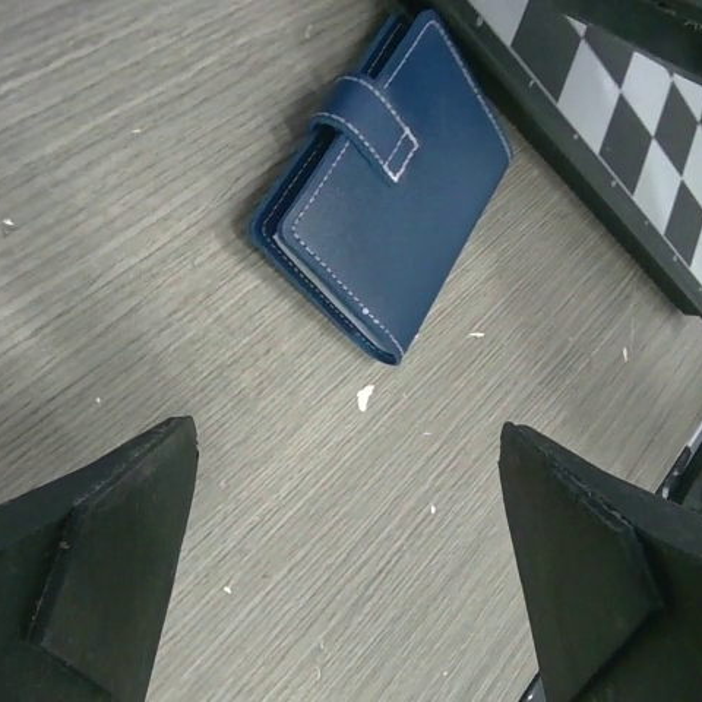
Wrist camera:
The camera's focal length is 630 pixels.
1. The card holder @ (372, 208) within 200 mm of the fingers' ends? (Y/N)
Y
